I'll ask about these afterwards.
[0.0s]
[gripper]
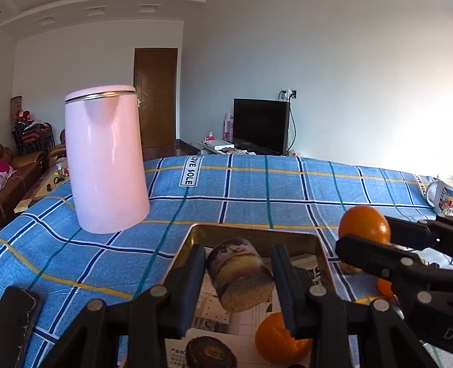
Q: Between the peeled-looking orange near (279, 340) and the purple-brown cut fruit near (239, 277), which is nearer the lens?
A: The purple-brown cut fruit is nearer the lens.
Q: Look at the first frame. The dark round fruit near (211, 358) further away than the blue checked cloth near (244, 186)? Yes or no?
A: No
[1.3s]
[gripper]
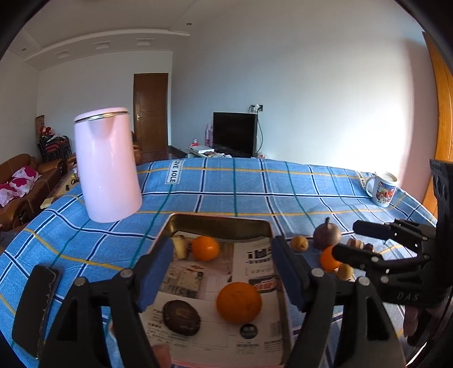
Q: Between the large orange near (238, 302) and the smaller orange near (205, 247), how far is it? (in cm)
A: Around 9.2 centimeters, point to point.
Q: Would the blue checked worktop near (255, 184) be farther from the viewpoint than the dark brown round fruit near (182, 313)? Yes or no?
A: Yes
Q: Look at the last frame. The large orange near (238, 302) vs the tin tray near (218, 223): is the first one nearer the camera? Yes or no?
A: Yes
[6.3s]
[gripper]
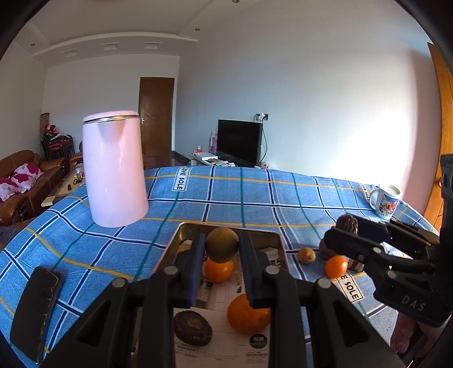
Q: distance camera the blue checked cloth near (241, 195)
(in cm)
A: 42.6 centimeters from the camera.
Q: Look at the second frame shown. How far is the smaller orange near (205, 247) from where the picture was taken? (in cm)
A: Roughly 21.7 centimeters from the viewpoint.
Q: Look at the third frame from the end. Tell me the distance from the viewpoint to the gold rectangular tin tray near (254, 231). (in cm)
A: That's 24.3 centimeters.
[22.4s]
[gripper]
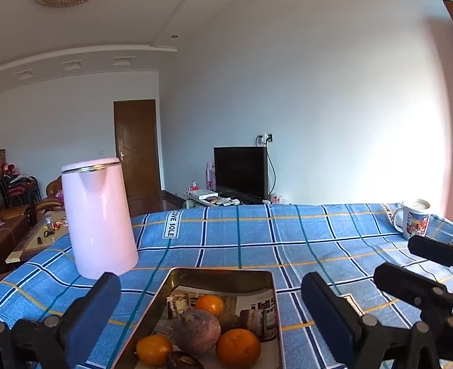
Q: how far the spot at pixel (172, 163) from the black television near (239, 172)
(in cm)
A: Close to 232.1 centimeters.
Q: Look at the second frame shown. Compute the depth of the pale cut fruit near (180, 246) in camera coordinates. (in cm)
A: Around 23.0 centimeters.
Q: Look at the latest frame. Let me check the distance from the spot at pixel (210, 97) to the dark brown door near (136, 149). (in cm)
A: I'd say 228.4 centimeters.
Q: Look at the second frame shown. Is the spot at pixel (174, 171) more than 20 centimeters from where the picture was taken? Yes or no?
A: Yes
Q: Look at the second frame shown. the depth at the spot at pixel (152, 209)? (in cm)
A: About 34.3 centimeters.
